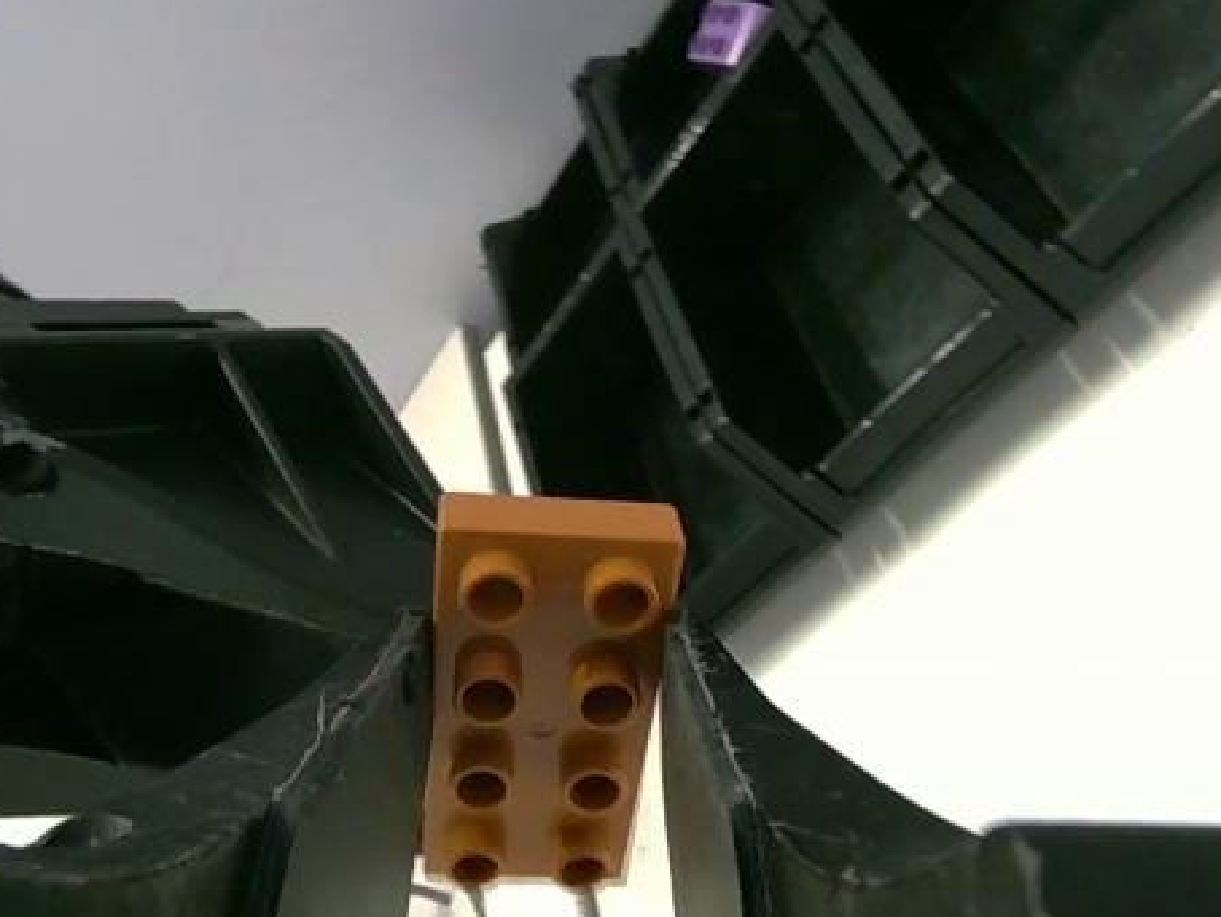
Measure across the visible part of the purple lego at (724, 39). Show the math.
True size: about 3.3 cm
Endpoints: (715, 65), (740, 0)
Size in pixels = sqrt((740 - 715)^2 + (65 - 0)^2) = 70 px
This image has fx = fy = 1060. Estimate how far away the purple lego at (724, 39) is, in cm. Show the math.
Depth = focal length * true size / size in pixels = 1060 * 3.3 / 70 = 50.0 cm
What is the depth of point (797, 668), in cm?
46.4
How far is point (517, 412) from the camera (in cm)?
55.1
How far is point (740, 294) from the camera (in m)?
0.491
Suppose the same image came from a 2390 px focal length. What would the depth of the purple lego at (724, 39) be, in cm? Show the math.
Depth = focal length * true size / size in pixels = 2390 * 3.3 / 70 = 112.7 cm
